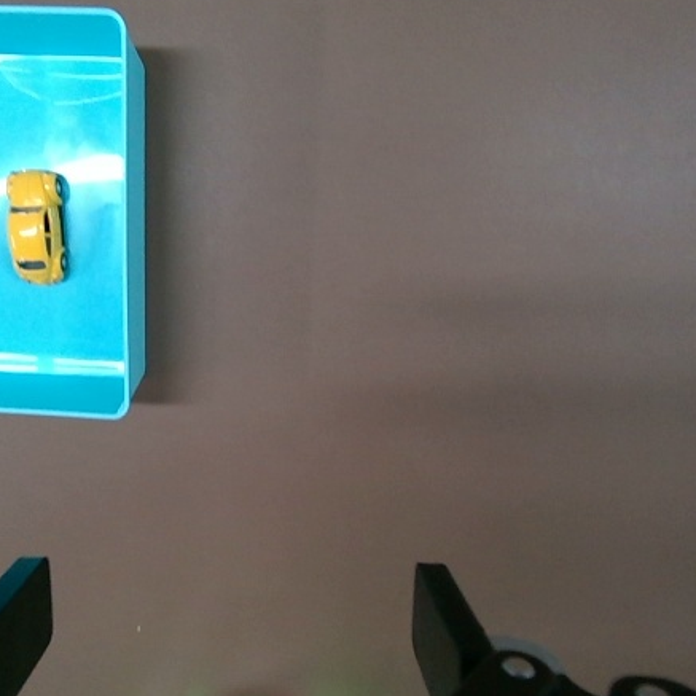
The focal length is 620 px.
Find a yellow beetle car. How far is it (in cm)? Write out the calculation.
Location: (35, 191)
Endpoints: (34, 169), (39, 283)
Apparent size = sqrt((39 - 34)^2 + (283 - 169)^2) = 114 px
Actual size: about 10.4 cm
Distance from the camera = focal length * actual size / apparent size = 620 * 10.4 / 114 = 56.6 cm
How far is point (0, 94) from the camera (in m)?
0.565
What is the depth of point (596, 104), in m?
0.554
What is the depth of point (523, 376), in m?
0.610
